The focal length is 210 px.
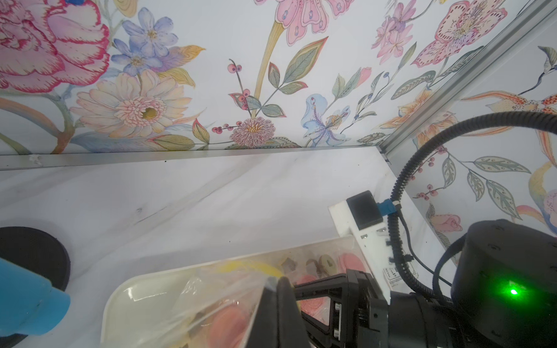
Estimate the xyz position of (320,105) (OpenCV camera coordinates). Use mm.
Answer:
(83, -128, 421)

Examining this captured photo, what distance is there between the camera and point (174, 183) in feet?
1.087

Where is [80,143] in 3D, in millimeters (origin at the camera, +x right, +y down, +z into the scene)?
(-286, -41, 306)

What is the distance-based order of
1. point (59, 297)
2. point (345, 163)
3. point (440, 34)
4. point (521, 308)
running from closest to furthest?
point (521, 308)
point (59, 297)
point (440, 34)
point (345, 163)

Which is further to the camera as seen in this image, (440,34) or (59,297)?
(440,34)

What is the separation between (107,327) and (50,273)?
0.258 ft

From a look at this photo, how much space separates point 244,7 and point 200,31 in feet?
0.186

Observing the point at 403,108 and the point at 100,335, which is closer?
the point at 100,335

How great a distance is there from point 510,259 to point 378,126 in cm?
49.5

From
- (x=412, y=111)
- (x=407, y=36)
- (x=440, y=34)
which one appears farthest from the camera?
(x=412, y=111)

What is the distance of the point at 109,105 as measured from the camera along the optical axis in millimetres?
276

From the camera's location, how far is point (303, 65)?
0.331 meters

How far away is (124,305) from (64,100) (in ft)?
0.767

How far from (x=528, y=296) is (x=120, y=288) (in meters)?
0.328

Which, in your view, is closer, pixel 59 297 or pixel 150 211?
pixel 59 297

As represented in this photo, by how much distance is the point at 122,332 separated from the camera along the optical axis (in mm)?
220

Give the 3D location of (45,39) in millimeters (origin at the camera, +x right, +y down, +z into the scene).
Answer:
(-225, -122, 203)

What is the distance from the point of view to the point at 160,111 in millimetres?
308

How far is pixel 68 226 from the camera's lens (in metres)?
0.253

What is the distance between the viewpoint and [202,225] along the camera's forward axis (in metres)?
0.315

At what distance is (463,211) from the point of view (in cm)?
53.6

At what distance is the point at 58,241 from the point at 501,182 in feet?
2.559

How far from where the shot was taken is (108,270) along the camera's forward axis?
247 millimetres
